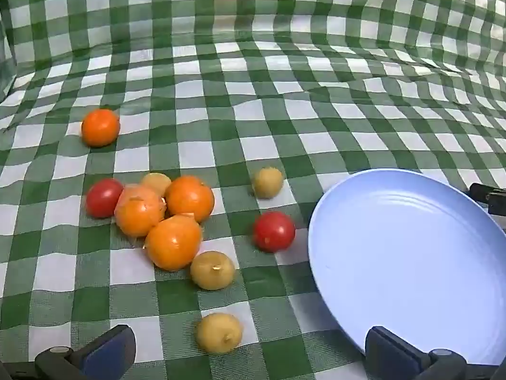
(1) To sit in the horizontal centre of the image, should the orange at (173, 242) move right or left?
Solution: right
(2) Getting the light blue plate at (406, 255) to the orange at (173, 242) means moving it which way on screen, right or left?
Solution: left
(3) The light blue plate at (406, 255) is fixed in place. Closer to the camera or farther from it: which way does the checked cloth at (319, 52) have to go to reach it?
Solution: closer
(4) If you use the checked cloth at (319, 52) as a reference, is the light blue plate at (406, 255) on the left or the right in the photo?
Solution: right
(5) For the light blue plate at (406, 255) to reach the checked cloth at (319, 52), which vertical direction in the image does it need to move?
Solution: up
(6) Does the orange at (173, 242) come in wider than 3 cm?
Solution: yep
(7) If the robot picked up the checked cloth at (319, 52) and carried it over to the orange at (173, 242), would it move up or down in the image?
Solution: down
